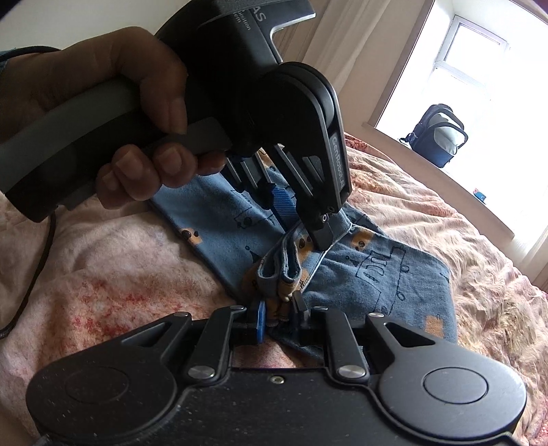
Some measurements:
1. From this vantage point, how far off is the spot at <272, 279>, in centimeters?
11.7 cm
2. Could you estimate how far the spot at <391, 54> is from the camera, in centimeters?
131.5 cm
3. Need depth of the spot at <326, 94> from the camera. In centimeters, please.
9.6 cm
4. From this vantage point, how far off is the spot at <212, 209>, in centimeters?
18.6 cm
